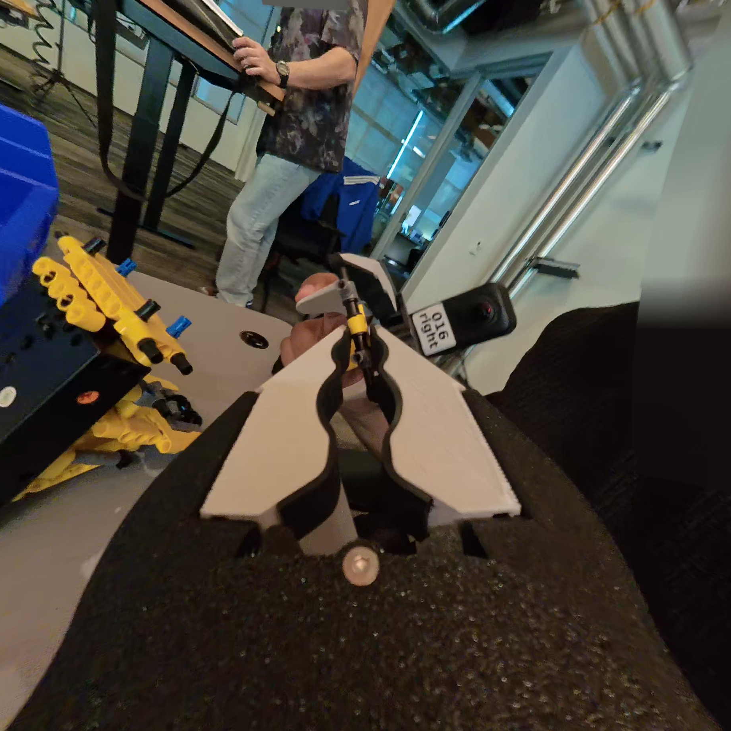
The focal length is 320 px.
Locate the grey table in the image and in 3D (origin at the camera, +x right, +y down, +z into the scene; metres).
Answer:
(212, 309), at (-0.184, -0.067, 0.380)

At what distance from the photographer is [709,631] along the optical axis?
176mm

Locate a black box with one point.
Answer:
(42, 384)

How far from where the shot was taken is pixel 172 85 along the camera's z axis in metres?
4.29

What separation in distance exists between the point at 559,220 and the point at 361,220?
5.182ft

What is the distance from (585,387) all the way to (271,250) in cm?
220.0

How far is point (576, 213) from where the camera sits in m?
2.34

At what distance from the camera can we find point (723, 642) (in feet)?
0.56

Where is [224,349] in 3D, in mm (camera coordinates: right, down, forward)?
(-147, -17, 331)

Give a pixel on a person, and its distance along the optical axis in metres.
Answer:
(303,115), 1.285 metres

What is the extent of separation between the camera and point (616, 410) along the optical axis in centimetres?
25.1

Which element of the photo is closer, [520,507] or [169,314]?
[520,507]

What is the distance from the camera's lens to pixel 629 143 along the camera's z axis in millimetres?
2170

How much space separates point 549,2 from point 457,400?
364.1 cm

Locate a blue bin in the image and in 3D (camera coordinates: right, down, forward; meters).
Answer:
(12, 185), at (-0.320, -0.163, 0.285)

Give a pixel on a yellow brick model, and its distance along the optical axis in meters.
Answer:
[104,301], 0.121 meters

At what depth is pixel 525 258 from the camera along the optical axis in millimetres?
2553

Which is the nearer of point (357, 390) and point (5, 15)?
point (357, 390)

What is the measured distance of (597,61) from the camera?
2.23 meters

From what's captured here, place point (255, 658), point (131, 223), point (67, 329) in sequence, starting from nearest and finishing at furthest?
1. point (255, 658)
2. point (67, 329)
3. point (131, 223)

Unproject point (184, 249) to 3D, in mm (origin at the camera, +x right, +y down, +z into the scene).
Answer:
(-1271, -812, 2226)

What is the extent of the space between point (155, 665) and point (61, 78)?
569.4cm
